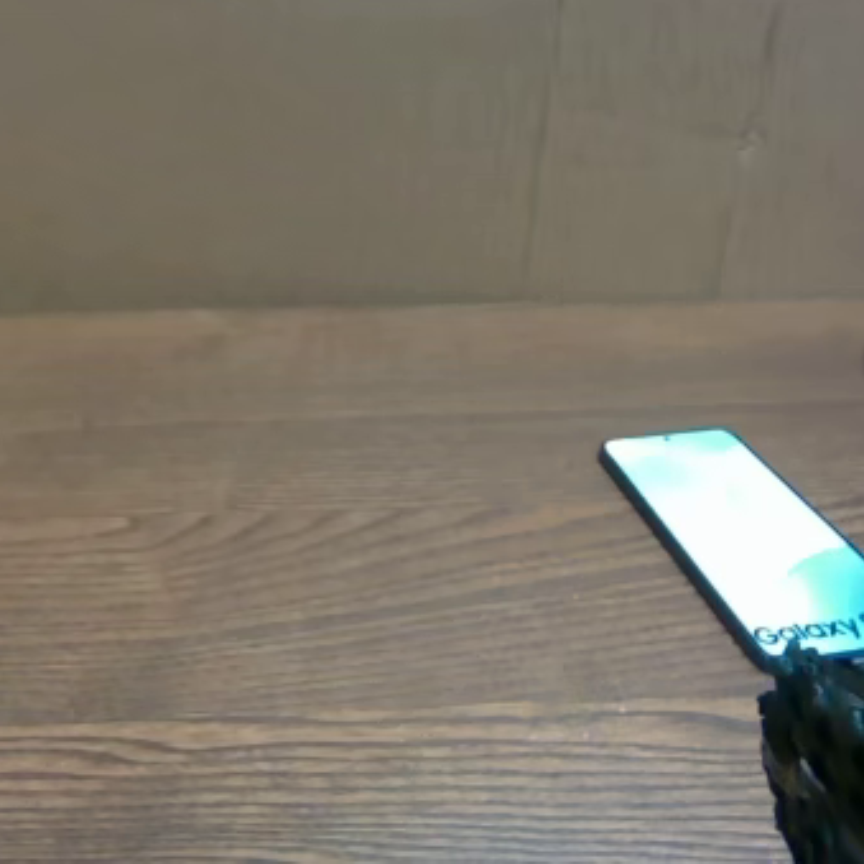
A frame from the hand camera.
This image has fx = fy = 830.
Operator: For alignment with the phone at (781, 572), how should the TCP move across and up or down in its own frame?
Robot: Go 7.7 inches to the right and 5.6 inches down.
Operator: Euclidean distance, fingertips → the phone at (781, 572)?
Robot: 12.6 inches from the fingertips.
